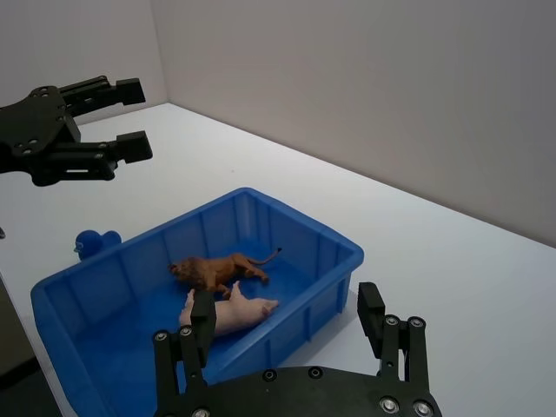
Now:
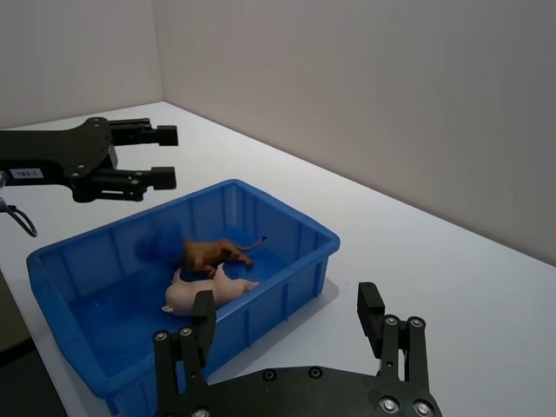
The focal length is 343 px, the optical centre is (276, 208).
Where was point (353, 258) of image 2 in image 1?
[376, 266]
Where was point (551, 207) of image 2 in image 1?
out of view
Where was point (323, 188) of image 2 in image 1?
[339, 189]
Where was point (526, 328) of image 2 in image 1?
out of view
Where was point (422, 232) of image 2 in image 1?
[449, 232]
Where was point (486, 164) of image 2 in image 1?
[518, 156]
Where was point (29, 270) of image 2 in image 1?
[34, 306]
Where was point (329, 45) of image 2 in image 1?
[338, 35]
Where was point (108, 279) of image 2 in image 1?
[118, 303]
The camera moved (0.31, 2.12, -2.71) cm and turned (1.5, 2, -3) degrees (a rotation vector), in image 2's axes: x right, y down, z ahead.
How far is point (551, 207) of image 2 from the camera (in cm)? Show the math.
Match in image 1: out of view, so can't triangulate
Depth: about 41.0 cm
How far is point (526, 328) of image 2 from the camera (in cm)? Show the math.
Match in image 1: out of view, so can't triangulate
Depth: about 34.1 cm
